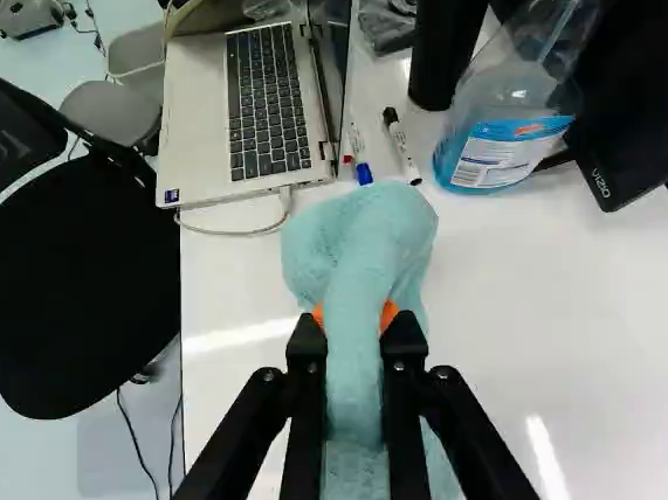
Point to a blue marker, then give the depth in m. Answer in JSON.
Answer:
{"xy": [360, 157], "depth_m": 0.356}

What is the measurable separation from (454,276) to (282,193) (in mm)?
226

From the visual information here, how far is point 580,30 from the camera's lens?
0.579ft

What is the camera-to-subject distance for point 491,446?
8.9 centimetres

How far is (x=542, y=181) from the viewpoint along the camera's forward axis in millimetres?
329

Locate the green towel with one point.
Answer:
(353, 373)

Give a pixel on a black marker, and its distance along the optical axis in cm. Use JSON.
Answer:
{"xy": [400, 145], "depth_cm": 35.3}

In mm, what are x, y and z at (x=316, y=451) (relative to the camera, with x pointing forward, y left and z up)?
(91, 6, -66)

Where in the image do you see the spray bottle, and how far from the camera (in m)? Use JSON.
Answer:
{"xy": [508, 133], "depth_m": 0.236}

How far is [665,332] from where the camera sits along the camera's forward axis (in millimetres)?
255

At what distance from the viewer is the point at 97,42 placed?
176.3 cm

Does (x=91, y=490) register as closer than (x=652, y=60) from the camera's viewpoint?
No

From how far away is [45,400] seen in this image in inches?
22.39

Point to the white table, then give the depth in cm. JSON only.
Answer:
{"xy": [582, 326], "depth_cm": 26.8}

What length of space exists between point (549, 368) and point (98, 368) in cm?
77.5

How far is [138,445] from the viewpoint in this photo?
3.282 ft

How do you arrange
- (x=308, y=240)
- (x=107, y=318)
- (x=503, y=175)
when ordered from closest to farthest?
(x=308, y=240), (x=503, y=175), (x=107, y=318)

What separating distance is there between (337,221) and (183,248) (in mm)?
269

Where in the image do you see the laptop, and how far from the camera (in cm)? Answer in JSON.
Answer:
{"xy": [197, 117], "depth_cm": 40.9}

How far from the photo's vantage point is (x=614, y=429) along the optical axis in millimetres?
234

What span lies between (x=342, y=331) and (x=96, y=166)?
0.861m

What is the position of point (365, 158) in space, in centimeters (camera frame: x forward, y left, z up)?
(35.8, -4.1, 11.7)
